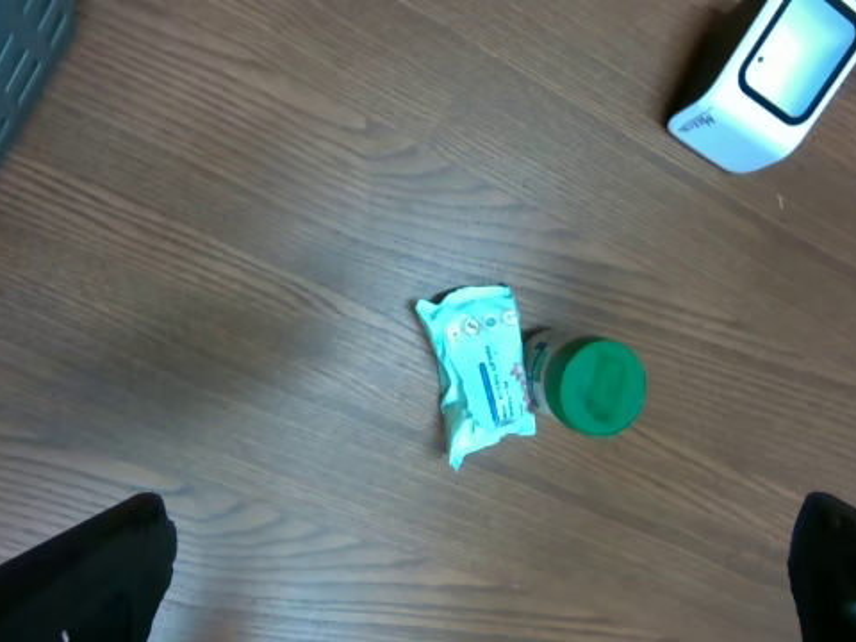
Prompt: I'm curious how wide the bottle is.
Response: 8.1cm.

